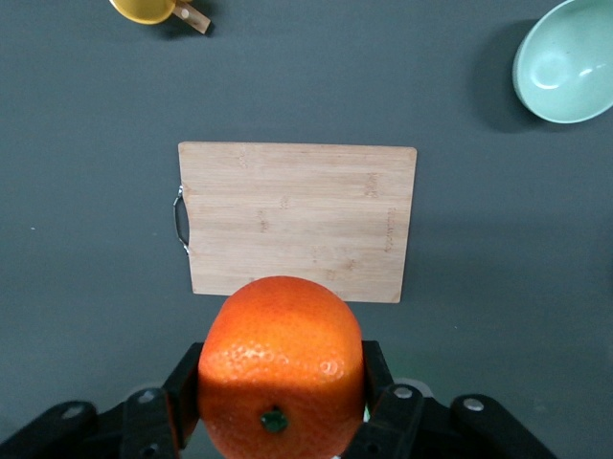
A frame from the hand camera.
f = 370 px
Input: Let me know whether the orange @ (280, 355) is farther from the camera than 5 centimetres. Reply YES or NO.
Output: YES
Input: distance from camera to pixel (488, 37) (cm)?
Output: The camera is 46.2 centimetres from pixel (488, 37).
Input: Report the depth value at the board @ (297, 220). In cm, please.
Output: It's about 54.2 centimetres away.
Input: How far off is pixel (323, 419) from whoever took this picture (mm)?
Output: The camera is 129 millimetres from pixel (323, 419).
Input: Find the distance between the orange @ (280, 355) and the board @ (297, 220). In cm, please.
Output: Just about 41.7 centimetres.
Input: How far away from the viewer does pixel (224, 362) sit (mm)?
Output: Depth: 131 millimetres.
